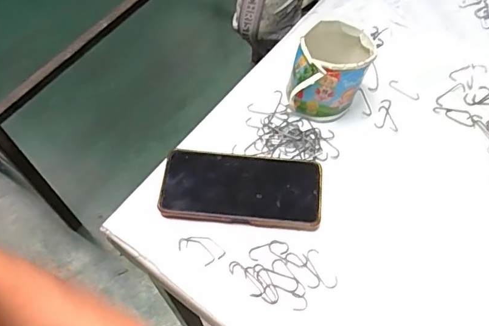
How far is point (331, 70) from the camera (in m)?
0.477
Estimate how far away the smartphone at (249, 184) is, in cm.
47.9
